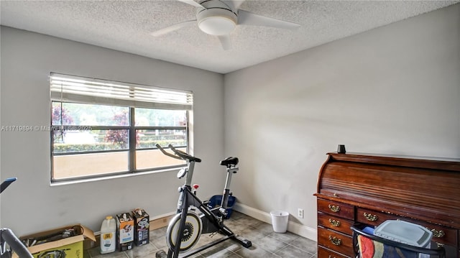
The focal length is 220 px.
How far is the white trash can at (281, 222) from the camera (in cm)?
299.0
